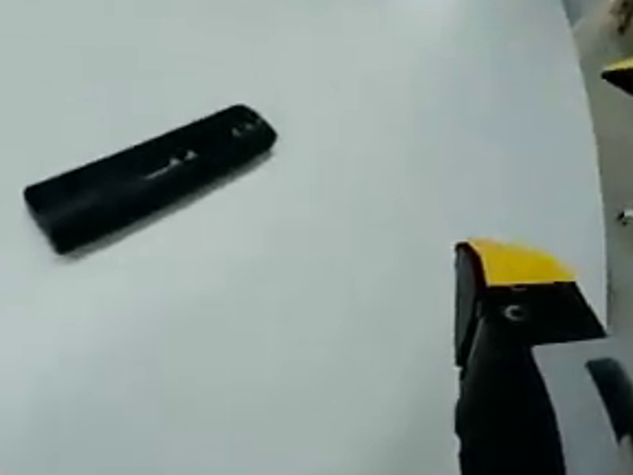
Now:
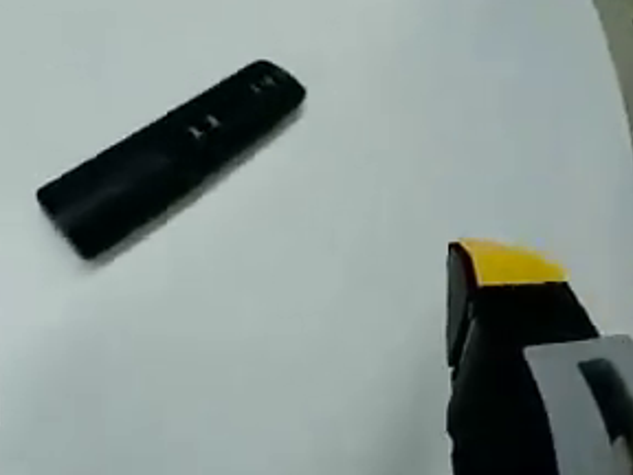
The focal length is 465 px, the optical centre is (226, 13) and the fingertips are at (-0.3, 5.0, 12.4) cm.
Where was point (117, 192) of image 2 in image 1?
[95, 202]
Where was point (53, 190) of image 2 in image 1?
[39, 191]
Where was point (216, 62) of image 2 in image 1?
[200, 103]
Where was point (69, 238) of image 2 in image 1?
[50, 236]
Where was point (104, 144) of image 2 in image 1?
[85, 160]
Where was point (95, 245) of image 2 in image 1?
[72, 245]
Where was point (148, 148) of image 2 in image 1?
[124, 169]
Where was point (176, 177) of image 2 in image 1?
[149, 196]
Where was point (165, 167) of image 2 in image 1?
[139, 187]
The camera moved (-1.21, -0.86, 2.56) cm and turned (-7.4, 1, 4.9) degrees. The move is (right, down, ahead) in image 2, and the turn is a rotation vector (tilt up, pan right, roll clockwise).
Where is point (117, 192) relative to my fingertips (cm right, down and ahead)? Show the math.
Same point in image 1: (95, 202)
Lens distortion: too large to triangulate
Depth ≈ 18.2 cm
Right of the camera ≈ -4.6 cm
Down from the camera ≈ 7.5 cm
Offset = (right, down, depth) - fingertips = (-4.6, 7.5, 18.2) - (-0.3, 5.0, 12.4) = (-4.3, 2.5, 5.8) cm
Is that point where the fingertips would close? no
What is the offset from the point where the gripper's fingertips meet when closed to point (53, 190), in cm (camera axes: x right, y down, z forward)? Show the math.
Same point in image 1: (39, 191)
Lens distortion: too large to triangulate
Depth ≈ 17.5 cm
Right of the camera ≈ -7.2 cm
Down from the camera ≈ 7.4 cm
Offset = (right, down, depth) - fingertips = (-7.2, 7.4, 17.5) - (-0.3, 5.0, 12.4) = (-6.9, 2.4, 5.1) cm
Is that point where the fingertips would close? no
